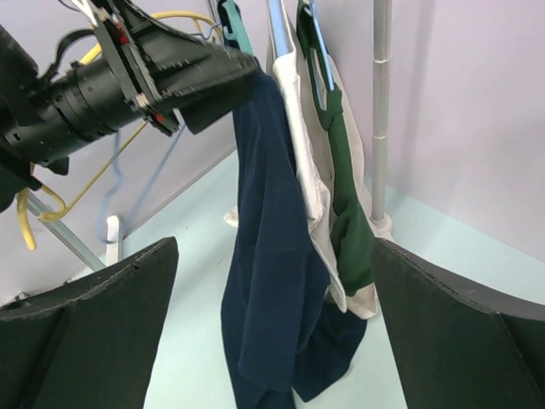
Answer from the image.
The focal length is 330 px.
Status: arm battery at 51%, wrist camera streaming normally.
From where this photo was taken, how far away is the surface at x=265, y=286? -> About 35.1 cm.
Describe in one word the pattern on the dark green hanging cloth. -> Plain
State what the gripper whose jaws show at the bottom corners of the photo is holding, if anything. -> It isn't holding anything; its jaws are open and empty.
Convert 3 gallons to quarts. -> 12 quarts
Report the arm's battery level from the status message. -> The arm's battery level is 51%.
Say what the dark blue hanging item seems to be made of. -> It seems to be made of soft fabric.
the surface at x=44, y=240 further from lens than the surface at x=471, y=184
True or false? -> true
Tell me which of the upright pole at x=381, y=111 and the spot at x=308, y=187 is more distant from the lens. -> The upright pole is the farther one.
